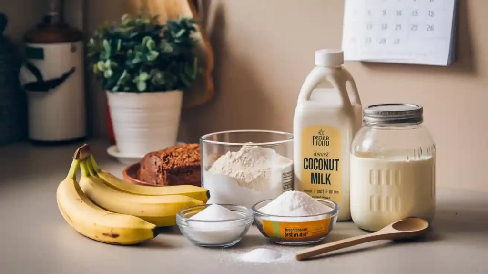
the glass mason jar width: 0.11 m
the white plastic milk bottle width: 0.09 m
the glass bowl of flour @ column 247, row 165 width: 0.13 m
